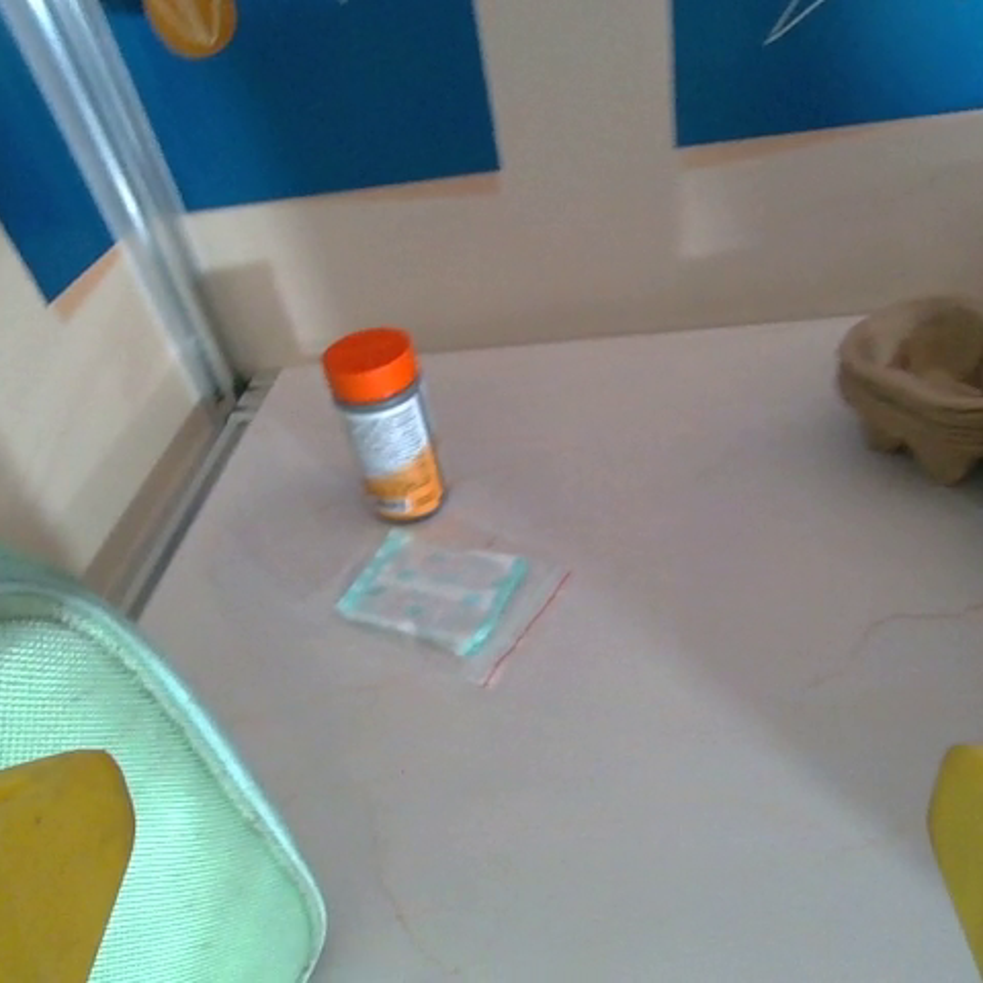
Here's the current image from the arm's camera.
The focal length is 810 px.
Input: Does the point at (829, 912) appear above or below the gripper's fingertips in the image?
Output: Below.
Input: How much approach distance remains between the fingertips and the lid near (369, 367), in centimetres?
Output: About 34.7 cm.
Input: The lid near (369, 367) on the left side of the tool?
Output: Yes.
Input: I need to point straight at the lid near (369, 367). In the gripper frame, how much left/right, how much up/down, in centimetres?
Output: Left: 8.1 cm and down: 5.5 cm.
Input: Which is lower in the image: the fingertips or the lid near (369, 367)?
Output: The fingertips.
